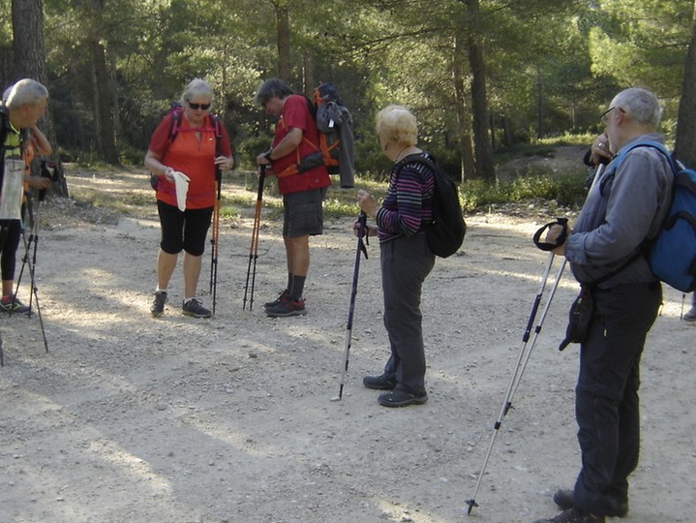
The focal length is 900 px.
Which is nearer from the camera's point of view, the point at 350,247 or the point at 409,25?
the point at 350,247

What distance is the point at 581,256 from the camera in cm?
353

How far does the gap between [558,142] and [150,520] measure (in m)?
36.8

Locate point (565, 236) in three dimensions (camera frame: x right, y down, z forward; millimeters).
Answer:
(923, -105, 3794)

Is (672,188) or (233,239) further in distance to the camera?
(233,239)

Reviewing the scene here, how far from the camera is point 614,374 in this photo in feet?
11.9

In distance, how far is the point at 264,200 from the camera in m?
15.8

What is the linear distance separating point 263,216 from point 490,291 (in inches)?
221

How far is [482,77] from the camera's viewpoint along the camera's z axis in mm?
19352

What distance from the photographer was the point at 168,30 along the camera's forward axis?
1258 inches

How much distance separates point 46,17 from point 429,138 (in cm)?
1226

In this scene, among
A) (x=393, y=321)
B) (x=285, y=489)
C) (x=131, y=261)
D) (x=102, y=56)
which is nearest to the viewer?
(x=285, y=489)

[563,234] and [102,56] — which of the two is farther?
[102,56]

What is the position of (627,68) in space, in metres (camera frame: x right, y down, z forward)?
(6.28, -4.34, 19.99)

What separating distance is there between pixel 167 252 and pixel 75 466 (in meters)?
2.85

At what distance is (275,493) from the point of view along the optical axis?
4.23 m

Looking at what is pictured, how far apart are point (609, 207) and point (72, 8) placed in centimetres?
1865

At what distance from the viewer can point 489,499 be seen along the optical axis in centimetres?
423

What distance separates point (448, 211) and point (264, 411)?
5.25 ft

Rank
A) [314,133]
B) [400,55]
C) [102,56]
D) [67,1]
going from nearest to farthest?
[314,133] → [67,1] → [400,55] → [102,56]

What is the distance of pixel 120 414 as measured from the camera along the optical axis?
206 inches

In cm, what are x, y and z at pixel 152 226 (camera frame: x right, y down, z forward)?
(-262, -48, 1207)

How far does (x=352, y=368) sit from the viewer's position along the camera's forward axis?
6154 millimetres
